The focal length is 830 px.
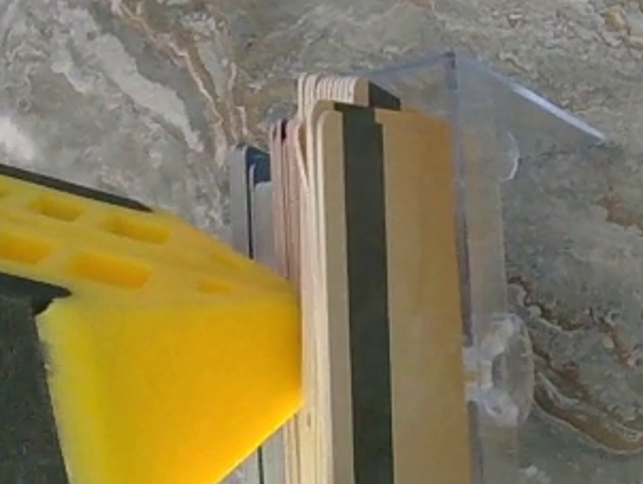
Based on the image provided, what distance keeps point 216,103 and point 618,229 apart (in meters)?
0.14

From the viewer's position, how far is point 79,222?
0.12m

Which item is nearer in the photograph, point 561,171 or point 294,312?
point 294,312

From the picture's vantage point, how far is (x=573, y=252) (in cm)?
21.4

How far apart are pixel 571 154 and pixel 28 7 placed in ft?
0.76

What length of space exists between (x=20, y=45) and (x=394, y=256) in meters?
0.27

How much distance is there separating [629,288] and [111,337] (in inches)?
5.96

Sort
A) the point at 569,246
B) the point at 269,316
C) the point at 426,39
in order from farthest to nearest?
1. the point at 426,39
2. the point at 569,246
3. the point at 269,316

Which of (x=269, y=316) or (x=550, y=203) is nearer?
(x=269, y=316)

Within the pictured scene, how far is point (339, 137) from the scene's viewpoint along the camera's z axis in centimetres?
11.1

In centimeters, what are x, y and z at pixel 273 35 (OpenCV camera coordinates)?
(-1.6, -6.7, 26.9)

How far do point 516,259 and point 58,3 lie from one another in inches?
8.32

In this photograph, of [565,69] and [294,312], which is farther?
[565,69]

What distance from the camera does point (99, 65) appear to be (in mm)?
313

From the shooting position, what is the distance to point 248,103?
0.896 feet

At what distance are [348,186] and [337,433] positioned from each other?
0.03 metres

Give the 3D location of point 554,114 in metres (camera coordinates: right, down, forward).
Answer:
(0.061, -0.034, 0.218)

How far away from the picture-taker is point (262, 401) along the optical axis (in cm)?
11.1

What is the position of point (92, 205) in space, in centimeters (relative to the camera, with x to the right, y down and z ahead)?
(-3.6, -0.6, 13.0)

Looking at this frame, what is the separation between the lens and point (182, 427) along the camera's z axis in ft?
0.33

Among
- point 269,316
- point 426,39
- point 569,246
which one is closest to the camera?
point 269,316

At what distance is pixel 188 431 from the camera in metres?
0.10

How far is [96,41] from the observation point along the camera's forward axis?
0.31m
